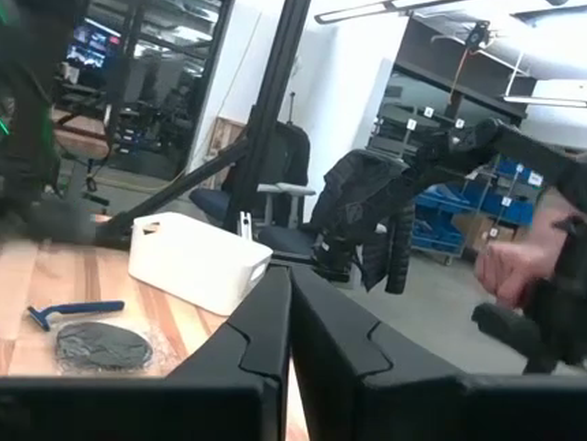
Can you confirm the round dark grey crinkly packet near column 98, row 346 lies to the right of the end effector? No.
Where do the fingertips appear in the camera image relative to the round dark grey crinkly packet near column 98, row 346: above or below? Above.
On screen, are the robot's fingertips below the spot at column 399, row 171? Yes.
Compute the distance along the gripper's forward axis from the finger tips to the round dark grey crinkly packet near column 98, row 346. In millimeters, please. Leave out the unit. 287
